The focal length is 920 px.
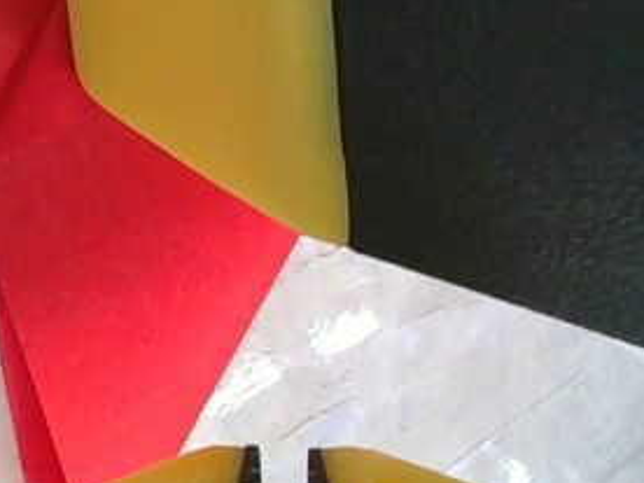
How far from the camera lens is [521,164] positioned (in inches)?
2.96

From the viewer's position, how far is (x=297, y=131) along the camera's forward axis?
76mm

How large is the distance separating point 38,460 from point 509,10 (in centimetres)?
9.0

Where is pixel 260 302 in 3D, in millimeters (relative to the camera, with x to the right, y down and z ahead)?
(-10, 9, 146)

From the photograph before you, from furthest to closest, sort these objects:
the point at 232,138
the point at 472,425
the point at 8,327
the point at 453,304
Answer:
the point at 472,425
the point at 453,304
the point at 8,327
the point at 232,138

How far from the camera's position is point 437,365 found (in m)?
0.198

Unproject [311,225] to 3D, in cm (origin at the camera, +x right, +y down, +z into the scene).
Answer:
(-0.1, -0.2, 7.9)

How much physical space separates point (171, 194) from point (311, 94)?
5.3 cm

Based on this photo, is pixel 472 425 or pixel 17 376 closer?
pixel 17 376

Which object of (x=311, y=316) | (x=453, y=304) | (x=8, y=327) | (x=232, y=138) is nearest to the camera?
(x=232, y=138)

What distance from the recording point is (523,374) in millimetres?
231

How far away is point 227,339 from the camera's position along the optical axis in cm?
14.4

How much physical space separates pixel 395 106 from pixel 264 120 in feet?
0.038

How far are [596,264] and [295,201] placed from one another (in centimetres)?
2.6

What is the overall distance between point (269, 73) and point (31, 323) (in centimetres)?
5.6

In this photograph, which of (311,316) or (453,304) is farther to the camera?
(453,304)

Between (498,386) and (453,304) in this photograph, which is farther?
(498,386)

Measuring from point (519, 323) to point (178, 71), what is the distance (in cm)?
14.9

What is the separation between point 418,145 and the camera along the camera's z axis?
0.248 ft

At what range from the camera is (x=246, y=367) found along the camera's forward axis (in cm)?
15.2

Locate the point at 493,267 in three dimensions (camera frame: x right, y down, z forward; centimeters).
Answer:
(1.4, 0.2, 7.9)

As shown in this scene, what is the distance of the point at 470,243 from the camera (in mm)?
78

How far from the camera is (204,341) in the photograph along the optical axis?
14.0cm
